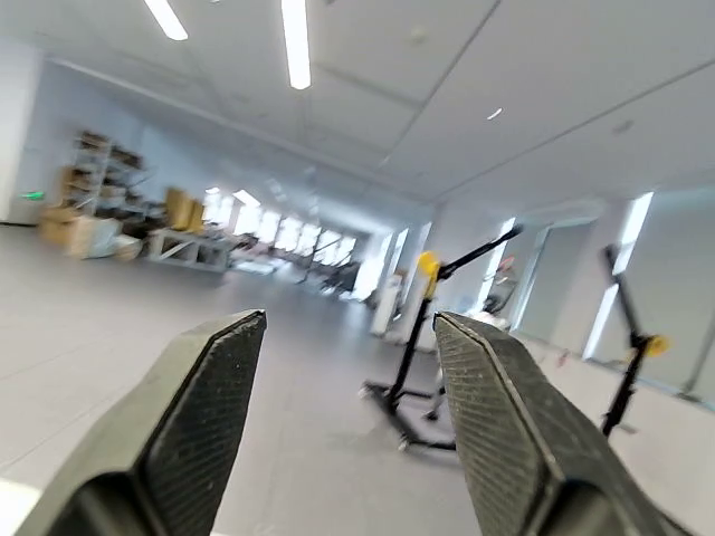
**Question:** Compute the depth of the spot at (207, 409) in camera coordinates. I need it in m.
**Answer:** approx. 0.066m

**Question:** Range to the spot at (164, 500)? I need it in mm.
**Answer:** approx. 54mm

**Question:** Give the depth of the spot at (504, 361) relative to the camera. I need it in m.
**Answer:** approx. 0.067m

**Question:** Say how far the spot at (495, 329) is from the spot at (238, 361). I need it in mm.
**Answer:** approx. 60mm

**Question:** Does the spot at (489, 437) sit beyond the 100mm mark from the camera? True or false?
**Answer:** false

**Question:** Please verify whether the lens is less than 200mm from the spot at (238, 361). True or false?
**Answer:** true

